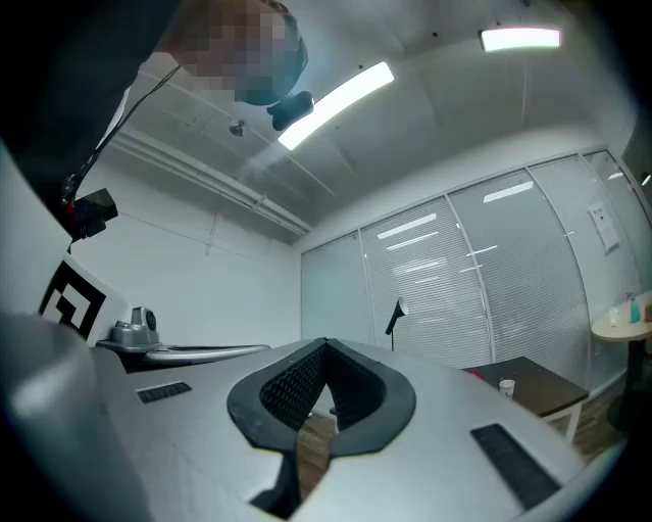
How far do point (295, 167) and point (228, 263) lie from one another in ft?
5.964

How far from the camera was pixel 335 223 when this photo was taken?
7.244ft

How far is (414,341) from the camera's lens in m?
1.191

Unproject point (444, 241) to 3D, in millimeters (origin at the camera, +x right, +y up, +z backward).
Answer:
(1127, 187, -1255)

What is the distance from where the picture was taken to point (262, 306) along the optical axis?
1.879 m

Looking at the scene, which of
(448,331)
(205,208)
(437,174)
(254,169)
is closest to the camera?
(448,331)

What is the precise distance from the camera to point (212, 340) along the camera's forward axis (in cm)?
131.7

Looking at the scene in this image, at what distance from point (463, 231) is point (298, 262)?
7.188ft

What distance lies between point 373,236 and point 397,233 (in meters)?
0.278

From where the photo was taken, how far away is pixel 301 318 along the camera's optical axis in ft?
6.931

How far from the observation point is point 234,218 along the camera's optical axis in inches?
79.33

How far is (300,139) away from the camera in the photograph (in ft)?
4.220

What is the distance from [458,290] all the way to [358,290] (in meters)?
1.000

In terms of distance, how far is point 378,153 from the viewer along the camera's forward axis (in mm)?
2053

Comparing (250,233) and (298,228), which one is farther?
(298,228)

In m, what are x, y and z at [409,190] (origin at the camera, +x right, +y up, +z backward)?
(0.987, 0.834, -1.602)

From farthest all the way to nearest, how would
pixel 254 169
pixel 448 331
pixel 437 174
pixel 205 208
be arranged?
pixel 254 169
pixel 205 208
pixel 437 174
pixel 448 331

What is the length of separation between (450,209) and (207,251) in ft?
8.982

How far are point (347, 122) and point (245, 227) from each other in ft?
6.898

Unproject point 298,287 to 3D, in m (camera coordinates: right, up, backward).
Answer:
(-0.415, -0.401, -2.281)

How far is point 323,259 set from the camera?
7.049 ft

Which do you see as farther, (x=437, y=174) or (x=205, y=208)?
(x=205, y=208)

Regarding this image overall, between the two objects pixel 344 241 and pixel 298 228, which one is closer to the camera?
pixel 344 241
